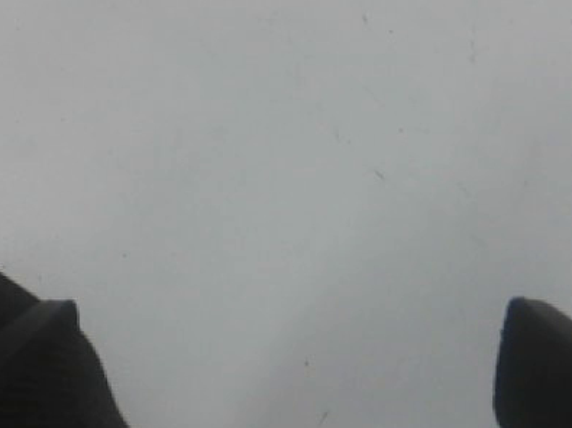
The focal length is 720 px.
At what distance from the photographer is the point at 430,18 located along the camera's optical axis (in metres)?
0.372

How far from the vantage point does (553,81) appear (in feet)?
1.234

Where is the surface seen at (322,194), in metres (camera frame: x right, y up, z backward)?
(0.018, 0.010, -0.355)

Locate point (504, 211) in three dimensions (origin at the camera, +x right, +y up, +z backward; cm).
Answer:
(11.0, 0.1, -36.5)

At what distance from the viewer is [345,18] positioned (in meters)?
0.366

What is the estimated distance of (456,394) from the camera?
1.156 feet

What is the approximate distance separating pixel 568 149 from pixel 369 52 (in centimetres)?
11.4

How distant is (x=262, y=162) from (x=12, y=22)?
13.8 centimetres

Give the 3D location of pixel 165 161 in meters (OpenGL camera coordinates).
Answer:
(-0.058, 0.025, -0.347)

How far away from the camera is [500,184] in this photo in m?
0.366

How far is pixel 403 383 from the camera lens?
1.148 ft

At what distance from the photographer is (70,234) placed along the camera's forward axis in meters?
0.339

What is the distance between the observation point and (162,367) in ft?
1.107

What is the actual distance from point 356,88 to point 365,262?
3.44 inches

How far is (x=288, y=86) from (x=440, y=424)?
7.02 inches

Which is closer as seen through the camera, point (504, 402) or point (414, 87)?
point (504, 402)

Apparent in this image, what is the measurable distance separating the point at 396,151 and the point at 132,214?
13.3 cm

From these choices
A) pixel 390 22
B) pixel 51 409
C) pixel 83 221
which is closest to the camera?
pixel 51 409

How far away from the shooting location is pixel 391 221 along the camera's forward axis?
1.172 ft

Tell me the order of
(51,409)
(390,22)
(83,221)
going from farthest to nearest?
1. (390,22)
2. (83,221)
3. (51,409)

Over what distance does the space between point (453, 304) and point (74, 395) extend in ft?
0.871

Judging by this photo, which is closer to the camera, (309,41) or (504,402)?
(504,402)
